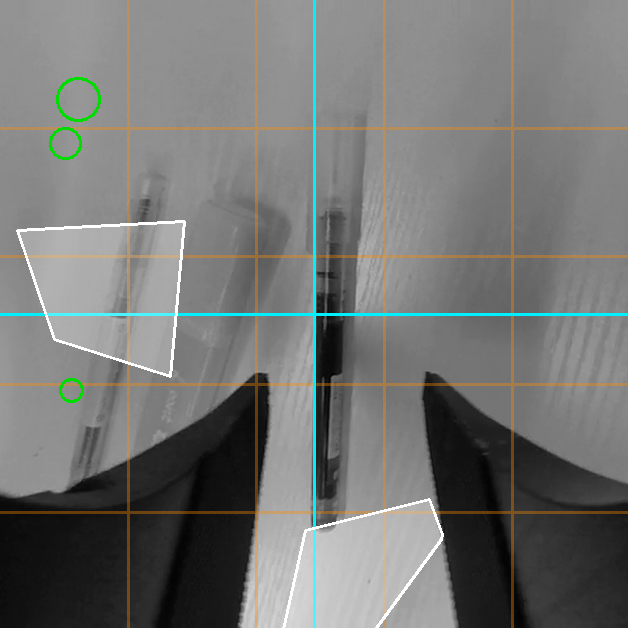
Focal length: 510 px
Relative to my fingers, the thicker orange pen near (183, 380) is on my left.
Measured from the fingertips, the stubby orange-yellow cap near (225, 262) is 2.2 inches away.
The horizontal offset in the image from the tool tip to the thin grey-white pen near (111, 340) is 3.5 inches left.
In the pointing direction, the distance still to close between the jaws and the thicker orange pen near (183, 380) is 0.8 inches.
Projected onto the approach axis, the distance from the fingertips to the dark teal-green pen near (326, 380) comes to 0.5 inches.
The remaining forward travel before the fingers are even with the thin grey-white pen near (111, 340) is 1.5 inches.
